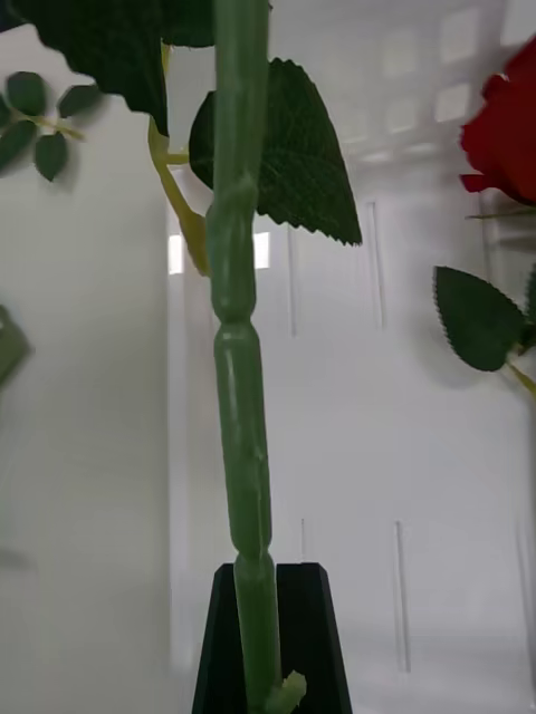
Operator: Depth reading at pixel <335, 459>?
(a) 481 mm
(b) 248 mm
Robot: b
Operator: Is pixel <462, 25> nearer the camera than pixel <198, 485>, or is it the reverse?
(a) pixel <198, 485>
(b) pixel <462, 25>
Robot: b
Operator: What's the camera's distance to pixel <22, 230>?
(a) 1124 mm
(b) 761 mm
(c) 349 mm
(d) 516 mm
Robot: c
Operator: What's the spatial distance between pixel <198, 485> and pixel <335, 459>?
(a) 159 mm
(b) 79 mm
Robot: b
Operator: From pixel <22, 230>, how far is pixel <39, 606>?
(a) 283 mm
(b) 141 mm
Robot: a
Operator: Depth to pixel <106, 278>, please.
(a) 501 mm
(b) 201 mm
(c) 127 mm
(d) 317 mm
Robot: d
